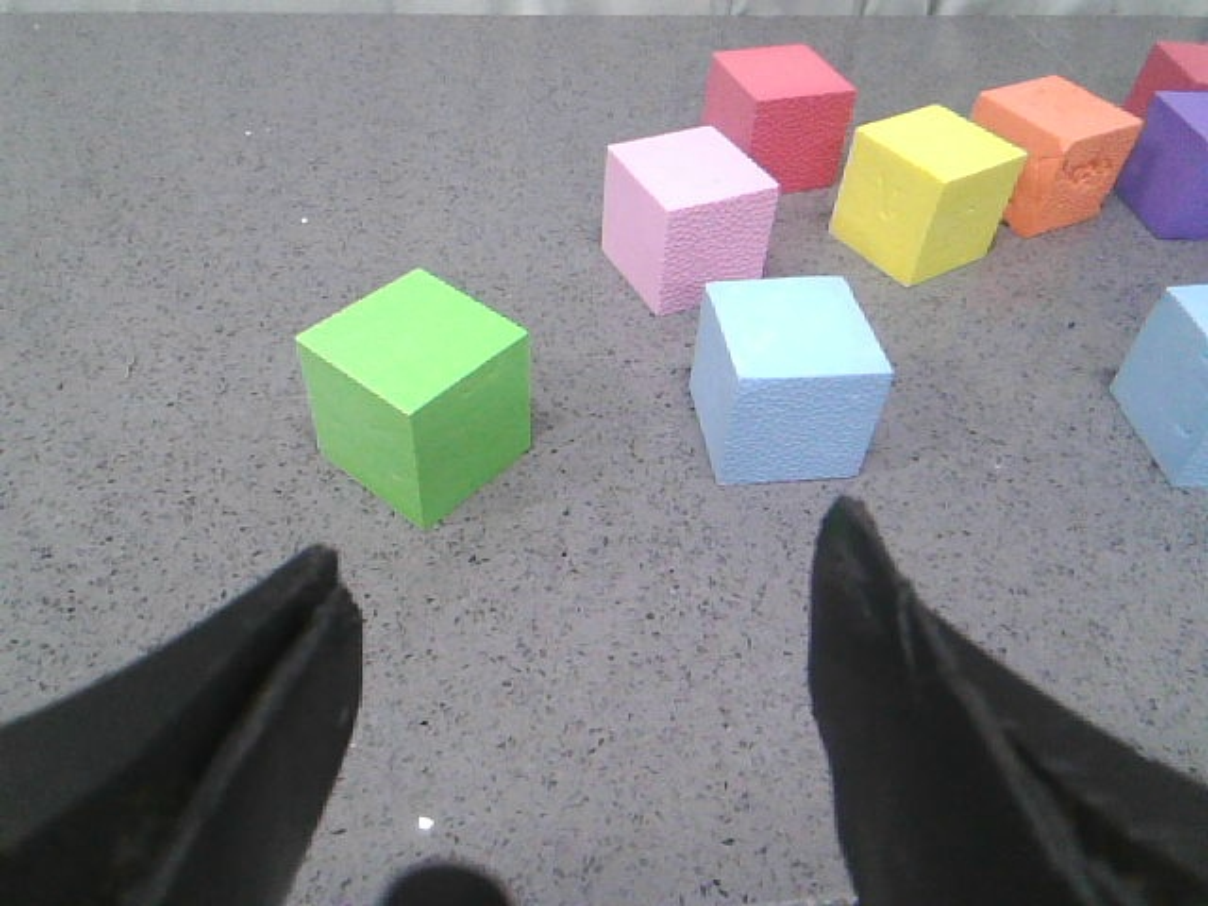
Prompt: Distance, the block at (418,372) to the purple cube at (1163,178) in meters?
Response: 0.44

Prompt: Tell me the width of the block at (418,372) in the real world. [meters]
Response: 0.09

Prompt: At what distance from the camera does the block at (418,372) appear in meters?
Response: 0.32

